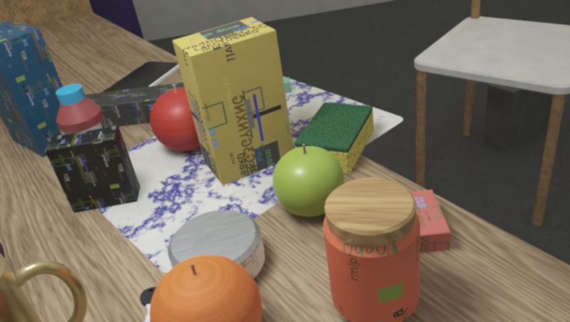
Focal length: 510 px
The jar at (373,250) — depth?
Close to 35 cm.
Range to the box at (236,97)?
It's about 55 cm away.
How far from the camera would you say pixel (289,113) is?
Looks like 71 cm.
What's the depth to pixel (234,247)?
The depth is 45 cm.
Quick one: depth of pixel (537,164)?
177 cm, roughly.
